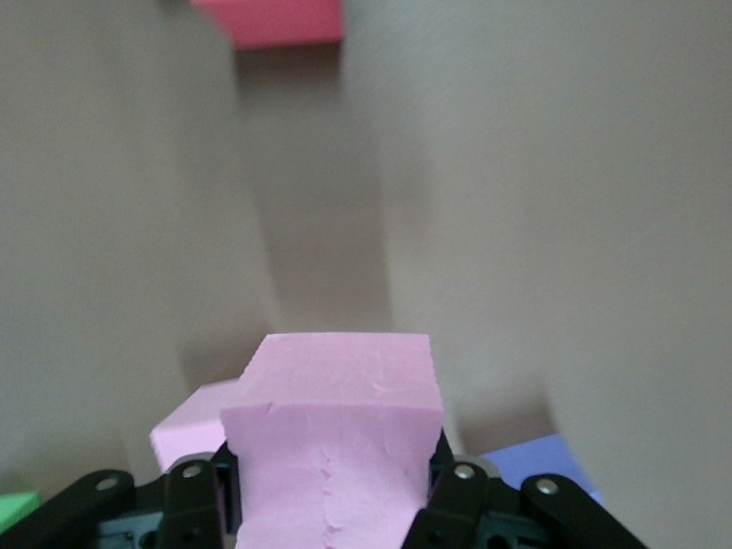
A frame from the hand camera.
distance from the surface at (x=594, y=129) to the surface at (x=627, y=78) is roughly 3.2cm
The depth at the surface at (x=627, y=78) is 24.3cm.
From where the picture was taken, the surface at (x=589, y=77) is about 24.5cm away.
The surface at (x=594, y=129) is at a depth of 24.9cm.
Measured from the camera, the surface at (x=271, y=127) is 26.0cm away.
The surface at (x=394, y=178) lies at roughly 26.0cm from the camera.
The surface at (x=213, y=229) sits 27.2cm from the camera.
The camera's distance to the surface at (x=205, y=340) comes out to 28.3cm.
